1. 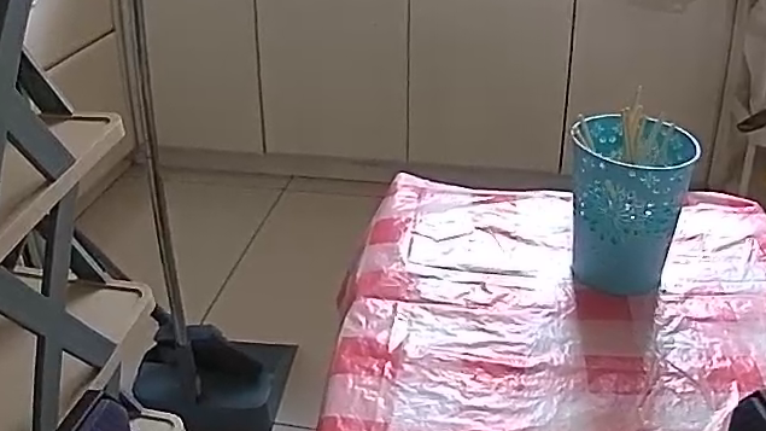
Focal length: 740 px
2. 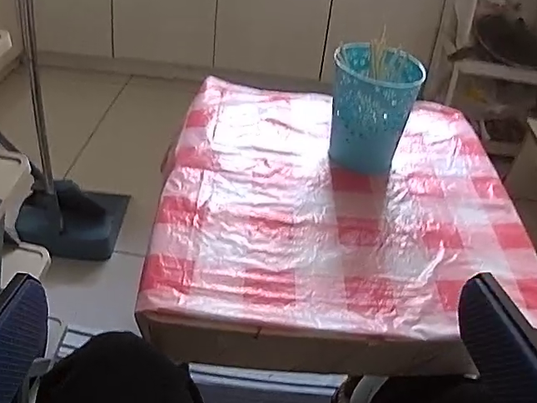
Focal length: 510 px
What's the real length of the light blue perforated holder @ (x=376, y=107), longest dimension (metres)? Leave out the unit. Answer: 0.201
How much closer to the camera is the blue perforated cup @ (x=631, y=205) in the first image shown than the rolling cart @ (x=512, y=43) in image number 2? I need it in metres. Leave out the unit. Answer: 0.724
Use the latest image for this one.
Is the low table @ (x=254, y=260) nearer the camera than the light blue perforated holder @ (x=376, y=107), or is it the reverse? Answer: low table
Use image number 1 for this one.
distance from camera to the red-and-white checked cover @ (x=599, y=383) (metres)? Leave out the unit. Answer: 0.629
